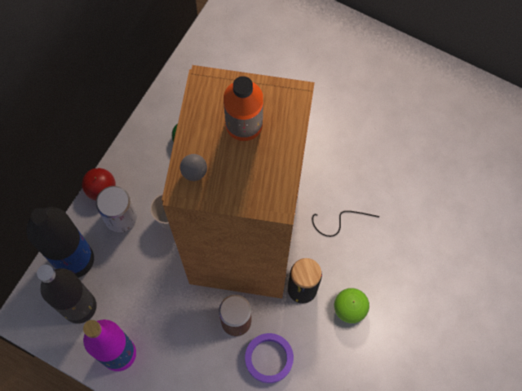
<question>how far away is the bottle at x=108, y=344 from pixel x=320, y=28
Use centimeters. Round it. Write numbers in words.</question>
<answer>ninety-five centimetres</answer>
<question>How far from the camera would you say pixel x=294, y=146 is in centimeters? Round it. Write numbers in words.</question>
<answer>one hundred twenty-nine centimetres</answer>
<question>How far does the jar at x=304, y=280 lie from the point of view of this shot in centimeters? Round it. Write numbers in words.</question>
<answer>one hundred sixty-one centimetres</answer>
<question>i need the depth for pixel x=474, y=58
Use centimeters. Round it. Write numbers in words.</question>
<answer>one hundred ninety-two centimetres</answer>
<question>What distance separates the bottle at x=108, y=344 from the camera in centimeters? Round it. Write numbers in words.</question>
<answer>one hundred fifty centimetres</answer>
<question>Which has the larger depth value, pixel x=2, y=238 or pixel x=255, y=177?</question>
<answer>pixel x=2, y=238</answer>
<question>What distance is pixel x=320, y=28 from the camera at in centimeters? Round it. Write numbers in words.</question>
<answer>one hundred ninety-eight centimetres</answer>
